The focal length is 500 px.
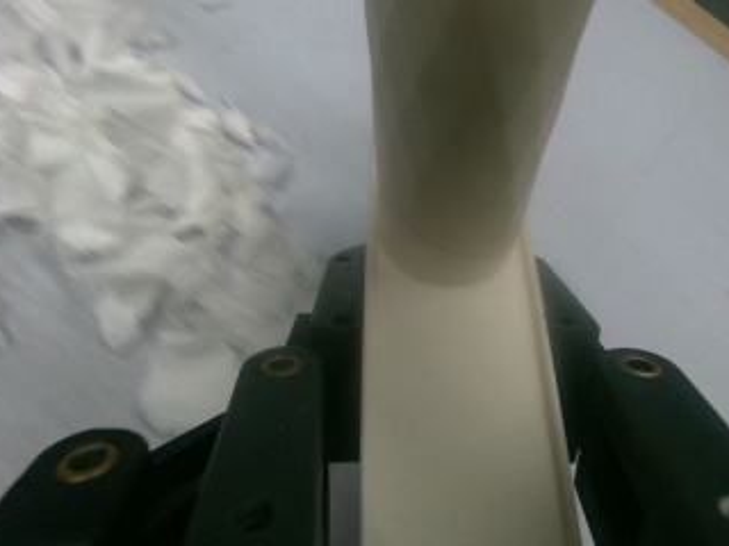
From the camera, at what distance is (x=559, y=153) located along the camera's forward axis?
0.739 feet

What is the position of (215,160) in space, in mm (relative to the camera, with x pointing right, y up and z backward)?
(-52, 40, -177)

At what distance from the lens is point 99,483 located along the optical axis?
0.06 meters

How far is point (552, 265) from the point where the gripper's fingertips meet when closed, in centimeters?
10.2

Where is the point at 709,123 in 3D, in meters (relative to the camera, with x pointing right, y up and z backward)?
(0.197, 0.086, -0.270)

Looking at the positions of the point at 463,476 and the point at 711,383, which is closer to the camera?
the point at 463,476

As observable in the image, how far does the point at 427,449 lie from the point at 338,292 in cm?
3.4

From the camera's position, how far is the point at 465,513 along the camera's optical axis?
0.06 metres

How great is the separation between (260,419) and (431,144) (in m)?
0.04

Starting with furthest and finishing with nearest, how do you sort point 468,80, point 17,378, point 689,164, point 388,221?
point 689,164 > point 17,378 > point 388,221 > point 468,80

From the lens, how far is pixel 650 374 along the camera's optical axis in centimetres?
6.7

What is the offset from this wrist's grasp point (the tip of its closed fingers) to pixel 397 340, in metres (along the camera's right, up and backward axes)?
(-0.010, -0.004, 0.032)

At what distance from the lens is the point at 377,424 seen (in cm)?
7.1

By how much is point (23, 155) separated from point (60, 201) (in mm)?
20

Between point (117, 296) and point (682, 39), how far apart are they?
357 mm

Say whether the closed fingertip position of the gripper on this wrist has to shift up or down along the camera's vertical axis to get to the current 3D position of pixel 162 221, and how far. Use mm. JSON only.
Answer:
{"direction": "up", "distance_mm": 23}

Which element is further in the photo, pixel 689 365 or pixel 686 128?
pixel 686 128

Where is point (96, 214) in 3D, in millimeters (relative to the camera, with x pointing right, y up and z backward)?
(-82, 18, -156)

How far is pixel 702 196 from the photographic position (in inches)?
9.40

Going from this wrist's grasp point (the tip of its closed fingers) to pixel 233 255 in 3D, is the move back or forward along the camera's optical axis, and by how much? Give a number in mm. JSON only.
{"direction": "forward", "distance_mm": 50}

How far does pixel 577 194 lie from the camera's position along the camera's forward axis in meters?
0.22

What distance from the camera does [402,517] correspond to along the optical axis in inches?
2.50

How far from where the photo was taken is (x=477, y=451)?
68mm

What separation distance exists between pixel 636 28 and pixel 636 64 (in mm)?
39

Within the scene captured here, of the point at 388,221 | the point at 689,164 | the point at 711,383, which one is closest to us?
the point at 388,221

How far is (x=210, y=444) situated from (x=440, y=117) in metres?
0.06

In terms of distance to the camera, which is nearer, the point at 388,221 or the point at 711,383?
the point at 388,221
